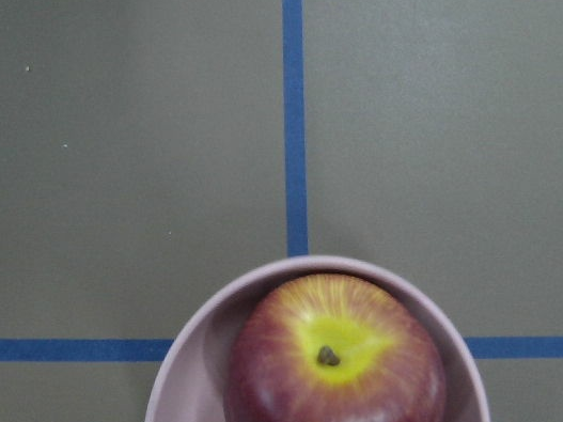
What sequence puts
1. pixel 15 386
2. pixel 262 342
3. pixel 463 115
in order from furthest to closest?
pixel 463 115 > pixel 15 386 > pixel 262 342

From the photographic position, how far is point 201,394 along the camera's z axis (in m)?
0.203

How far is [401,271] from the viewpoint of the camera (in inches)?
9.31

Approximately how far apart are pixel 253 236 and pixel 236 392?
78 millimetres

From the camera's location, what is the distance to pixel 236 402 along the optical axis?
179mm

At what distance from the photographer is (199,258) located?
23.5 centimetres

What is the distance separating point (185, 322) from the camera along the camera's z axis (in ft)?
0.758

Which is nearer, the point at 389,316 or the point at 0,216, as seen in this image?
the point at 389,316

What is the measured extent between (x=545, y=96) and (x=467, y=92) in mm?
40

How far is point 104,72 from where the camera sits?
245 millimetres

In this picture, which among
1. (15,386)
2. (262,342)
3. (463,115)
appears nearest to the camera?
(262,342)

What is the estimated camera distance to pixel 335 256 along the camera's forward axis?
23.5 centimetres

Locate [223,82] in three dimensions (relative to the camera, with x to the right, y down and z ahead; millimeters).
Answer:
(-29, -63, 246)

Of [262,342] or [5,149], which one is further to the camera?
[5,149]

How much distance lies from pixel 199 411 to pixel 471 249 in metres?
0.145

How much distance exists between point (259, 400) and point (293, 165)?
11.3 cm

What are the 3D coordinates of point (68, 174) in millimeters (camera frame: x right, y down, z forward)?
(-101, -17, 238)

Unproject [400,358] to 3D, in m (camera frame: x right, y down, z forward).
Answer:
(0.042, 0.052, 0.176)

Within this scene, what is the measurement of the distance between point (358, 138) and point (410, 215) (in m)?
0.046

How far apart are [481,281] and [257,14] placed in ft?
0.565

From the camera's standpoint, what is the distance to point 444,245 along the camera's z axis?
0.783 feet

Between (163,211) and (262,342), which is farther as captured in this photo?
(163,211)

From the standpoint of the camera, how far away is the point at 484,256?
238 millimetres
